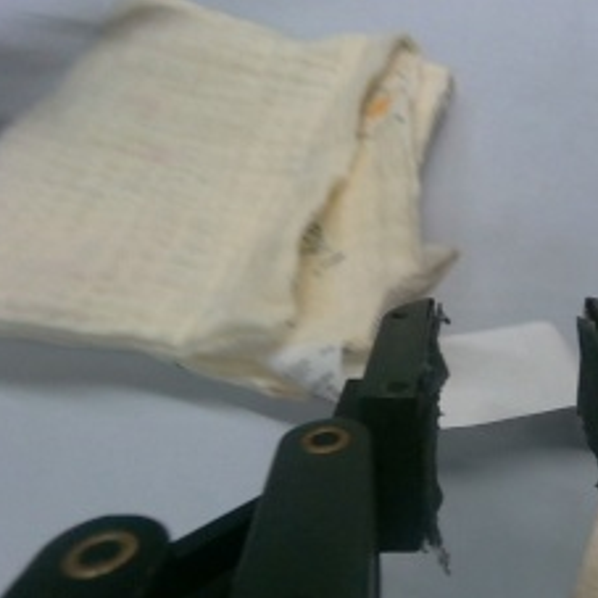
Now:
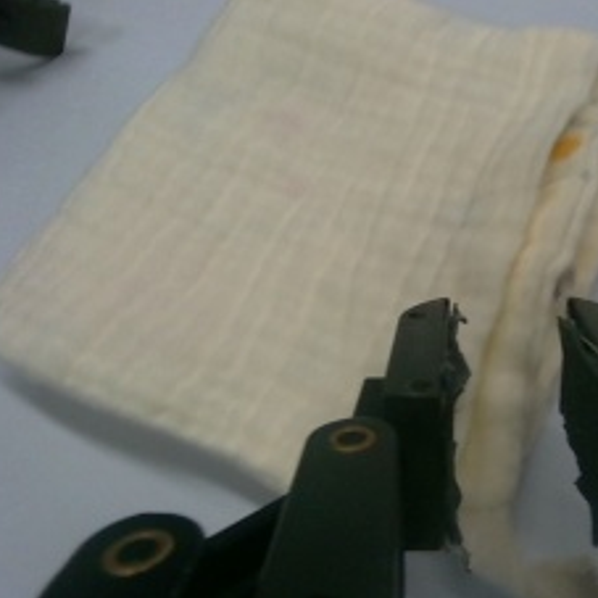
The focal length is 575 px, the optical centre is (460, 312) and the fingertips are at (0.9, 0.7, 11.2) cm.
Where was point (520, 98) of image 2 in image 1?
[340, 78]
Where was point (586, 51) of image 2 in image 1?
[383, 38]
